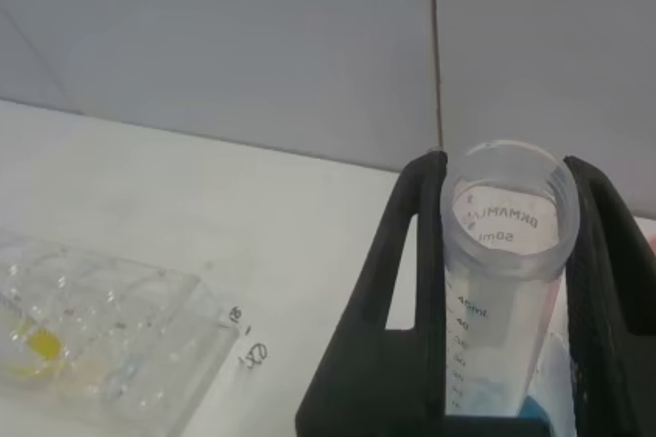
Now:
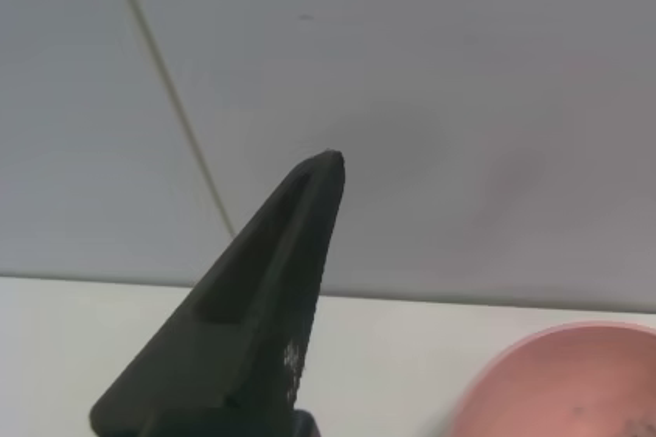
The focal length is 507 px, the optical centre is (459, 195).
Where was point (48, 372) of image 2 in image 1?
[312, 218]
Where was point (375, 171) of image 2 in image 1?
[571, 101]
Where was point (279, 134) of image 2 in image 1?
[507, 66]
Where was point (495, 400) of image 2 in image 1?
hidden
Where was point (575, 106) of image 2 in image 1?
out of view
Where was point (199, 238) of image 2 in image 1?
[419, 138]
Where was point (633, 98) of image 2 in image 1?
out of view
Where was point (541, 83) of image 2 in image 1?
out of view
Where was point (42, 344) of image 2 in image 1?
[304, 200]
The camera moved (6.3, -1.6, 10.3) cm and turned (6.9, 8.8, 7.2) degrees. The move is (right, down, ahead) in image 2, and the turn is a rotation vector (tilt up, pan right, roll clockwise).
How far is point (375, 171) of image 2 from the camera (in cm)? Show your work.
Match in image 1: (571, 101)
Lens distortion: small
With the camera's turn undone = (571, 101) rotated by (-6.9, -8.8, -7.2) degrees = (482, 156)
Parallax in x = 482 − 375 = 107 px
Pixels from centre = 482 − 459 = 23 px
Depth = (focal length × move right − pixels from centre × move ahead) / parallax = (507 × 6.3 − 23 × 10.3) / 107 = (3194.1 − 236.9) / 107 = 2957.2 / 107 = 27.6 cm
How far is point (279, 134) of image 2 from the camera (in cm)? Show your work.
Match in image 1: (507, 66)
Lens distortion: small
With the camera's turn undone = (507, 66) rotated by (-6.9, -8.8, -7.2) degrees = (416, 129)
Parallax in x = 416 − 279 = 137 px
Pixels from centre = 416 − 459 = -43 px
Depth = (focal length × move right − pixels from centre × move ahead) / parallax = (507 × 6.3 − (-43) × 10.3) / 137 = (3194.1 − (-442.9)) / 137 = 3637 / 137 = 26.5 cm
